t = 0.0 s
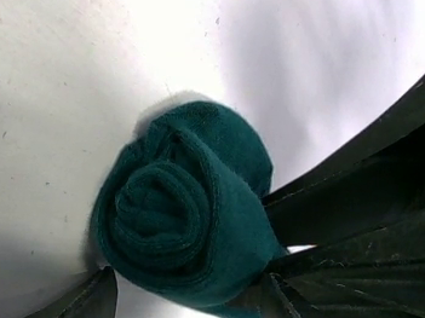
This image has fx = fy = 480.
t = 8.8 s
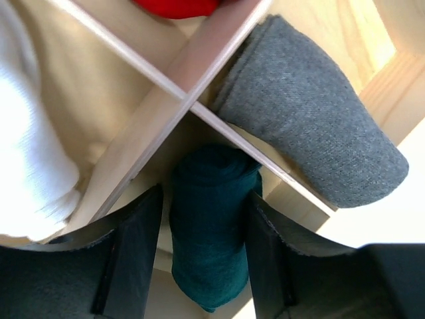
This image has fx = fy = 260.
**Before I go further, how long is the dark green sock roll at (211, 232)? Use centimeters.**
9.1cm.

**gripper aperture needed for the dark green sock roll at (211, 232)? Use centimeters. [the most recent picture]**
3.8cm.

